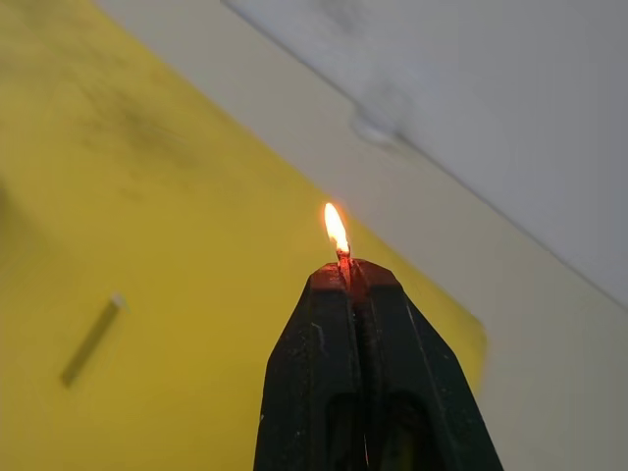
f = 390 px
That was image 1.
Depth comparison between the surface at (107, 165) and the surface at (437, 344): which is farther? The surface at (107, 165).
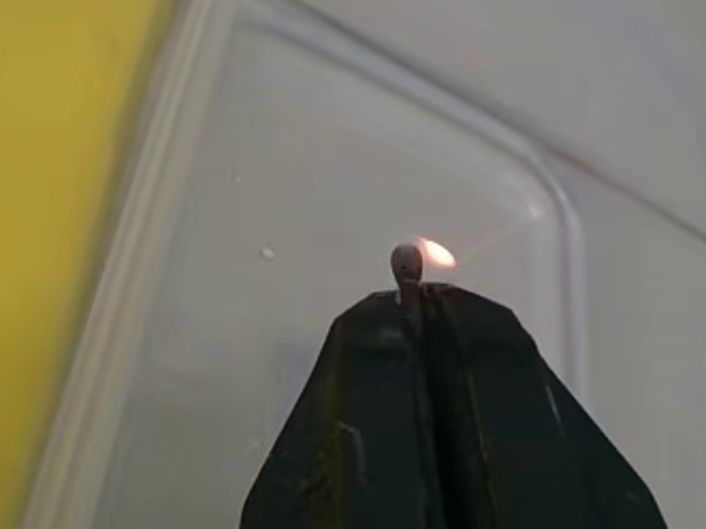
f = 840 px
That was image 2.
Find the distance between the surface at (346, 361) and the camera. 3.0 inches.
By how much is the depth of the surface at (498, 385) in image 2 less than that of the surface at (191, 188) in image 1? 9.6 inches.
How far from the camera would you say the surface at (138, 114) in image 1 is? 13.6 inches.
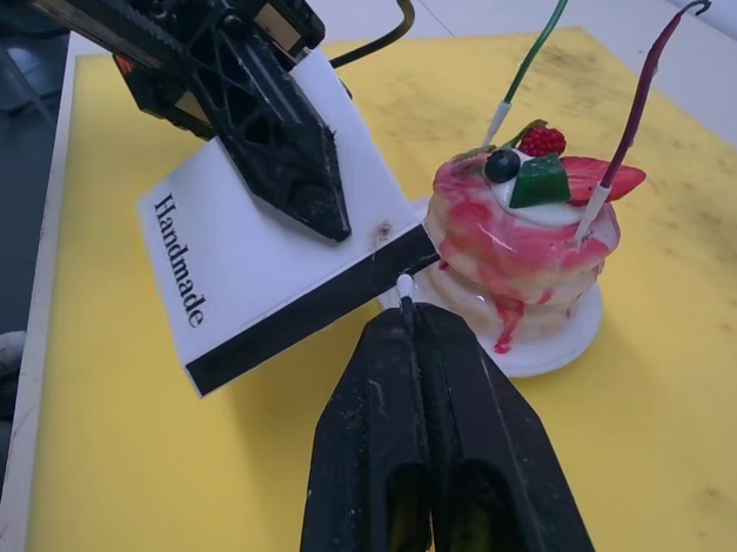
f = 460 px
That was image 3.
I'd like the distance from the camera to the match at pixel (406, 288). 4.4 inches.
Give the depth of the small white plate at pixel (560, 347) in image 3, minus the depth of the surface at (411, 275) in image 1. -5.8 inches.
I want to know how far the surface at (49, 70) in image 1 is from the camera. 13.1 inches.
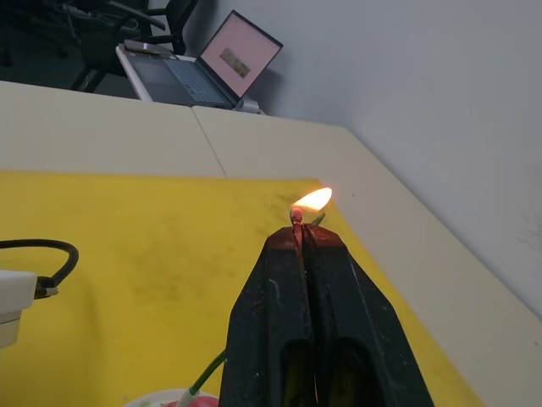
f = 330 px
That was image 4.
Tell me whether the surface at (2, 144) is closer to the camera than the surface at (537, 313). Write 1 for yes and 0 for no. 1
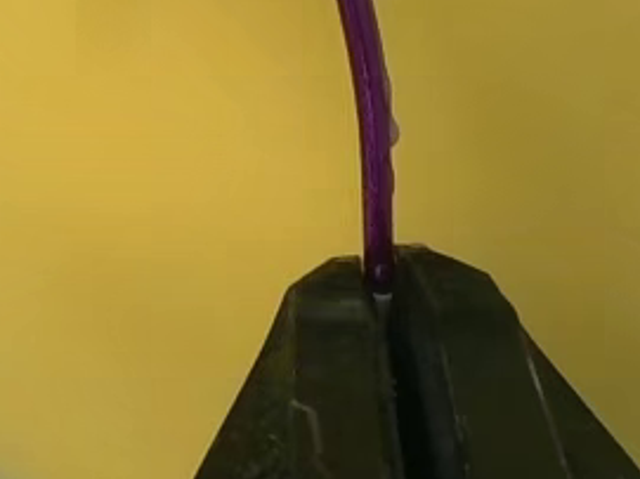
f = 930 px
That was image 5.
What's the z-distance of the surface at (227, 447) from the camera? 2.7 inches.
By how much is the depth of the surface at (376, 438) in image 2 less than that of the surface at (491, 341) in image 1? 11.3 inches.
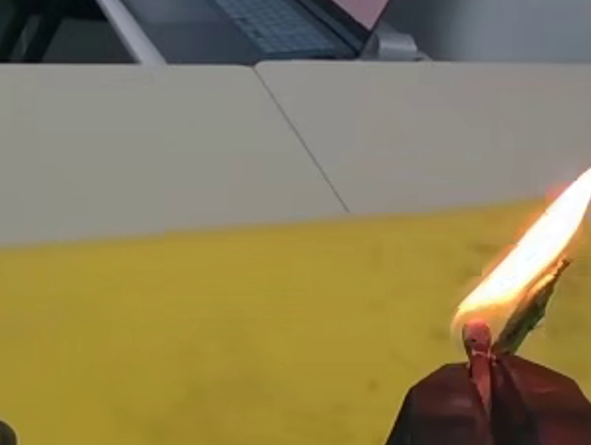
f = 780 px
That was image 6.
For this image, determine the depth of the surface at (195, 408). 12.2 inches.
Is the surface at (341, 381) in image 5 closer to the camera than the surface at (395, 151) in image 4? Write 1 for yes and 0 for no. 1
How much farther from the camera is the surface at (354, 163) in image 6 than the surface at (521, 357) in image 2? 16.8 inches.
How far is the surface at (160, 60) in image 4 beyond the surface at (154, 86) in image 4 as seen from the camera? 5.5 inches.
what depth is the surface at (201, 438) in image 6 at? 11.7 inches.
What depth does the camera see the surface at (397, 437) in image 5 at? 2.7 inches.
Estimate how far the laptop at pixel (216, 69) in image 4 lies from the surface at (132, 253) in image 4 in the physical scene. 34.5 inches.
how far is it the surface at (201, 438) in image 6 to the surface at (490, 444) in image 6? 9.5 inches.
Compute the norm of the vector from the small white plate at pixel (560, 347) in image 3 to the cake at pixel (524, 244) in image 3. 2.5 inches.
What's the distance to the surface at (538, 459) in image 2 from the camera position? 2.6 inches.
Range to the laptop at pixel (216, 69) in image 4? 40.6 inches.
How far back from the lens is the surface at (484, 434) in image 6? 2.8 inches.
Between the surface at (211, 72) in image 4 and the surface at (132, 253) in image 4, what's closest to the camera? The surface at (132, 253) in image 4.
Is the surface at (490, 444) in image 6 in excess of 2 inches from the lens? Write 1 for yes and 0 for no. 1
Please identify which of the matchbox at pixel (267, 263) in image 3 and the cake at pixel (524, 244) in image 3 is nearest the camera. The matchbox.
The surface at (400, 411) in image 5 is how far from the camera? 3.0 inches.
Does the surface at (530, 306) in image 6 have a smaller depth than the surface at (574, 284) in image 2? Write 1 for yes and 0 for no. 1
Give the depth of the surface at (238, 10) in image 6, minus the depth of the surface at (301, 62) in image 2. 32.7 inches.
